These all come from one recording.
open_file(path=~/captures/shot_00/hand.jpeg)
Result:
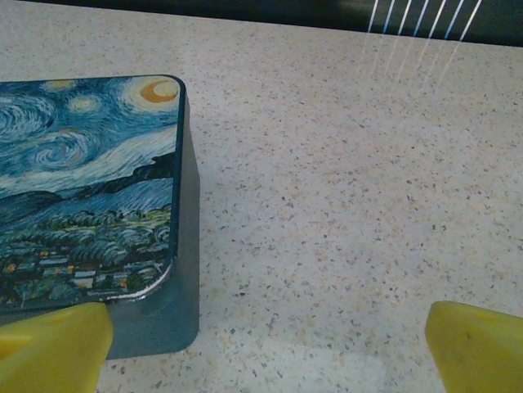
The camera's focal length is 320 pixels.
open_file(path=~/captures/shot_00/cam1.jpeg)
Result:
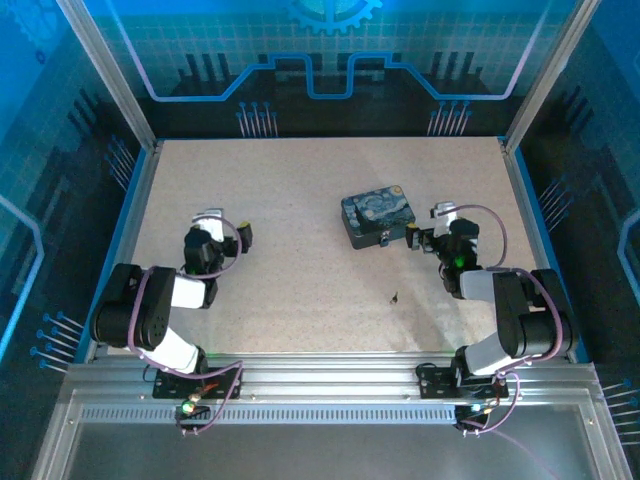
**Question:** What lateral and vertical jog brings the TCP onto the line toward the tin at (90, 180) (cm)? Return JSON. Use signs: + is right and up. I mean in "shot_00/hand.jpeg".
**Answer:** {"right_cm": -7.1, "up_cm": 2.3}

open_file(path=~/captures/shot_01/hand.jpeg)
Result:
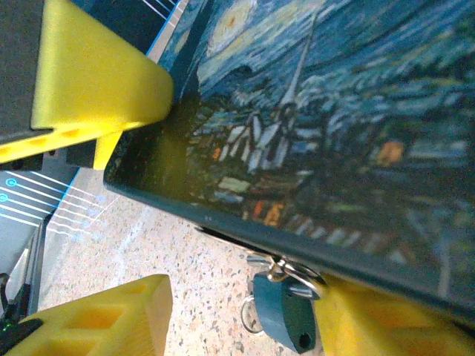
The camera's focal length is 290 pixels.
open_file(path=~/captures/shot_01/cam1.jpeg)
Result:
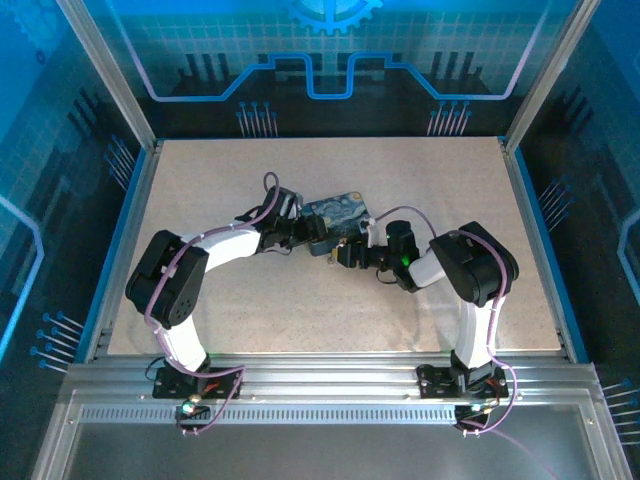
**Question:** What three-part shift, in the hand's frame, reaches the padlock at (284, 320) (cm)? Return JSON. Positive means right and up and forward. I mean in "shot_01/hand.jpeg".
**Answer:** {"right_cm": 1.4, "up_cm": -1.1, "forward_cm": -0.3}

